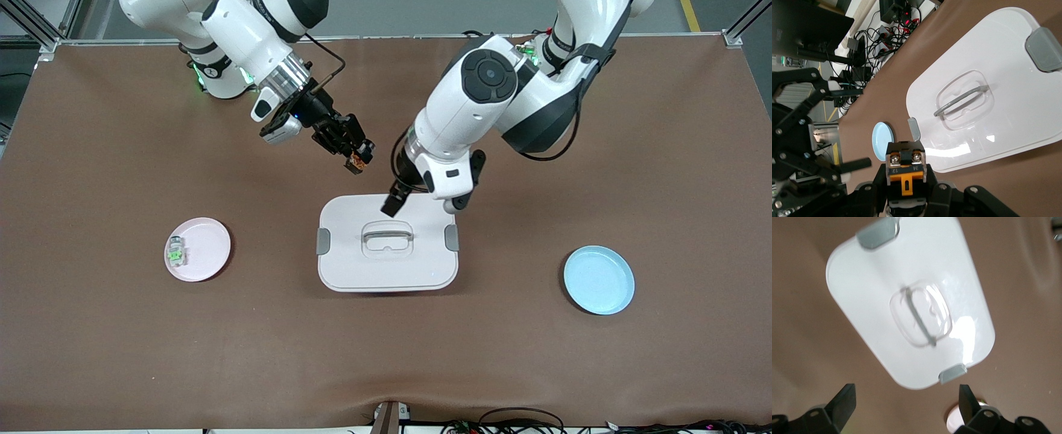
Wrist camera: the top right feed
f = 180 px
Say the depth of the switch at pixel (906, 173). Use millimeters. Close to 124 mm.
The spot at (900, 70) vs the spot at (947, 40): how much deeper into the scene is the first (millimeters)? The spot at (900, 70) is 184 mm farther back.
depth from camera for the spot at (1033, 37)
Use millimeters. Looks like 252 mm.
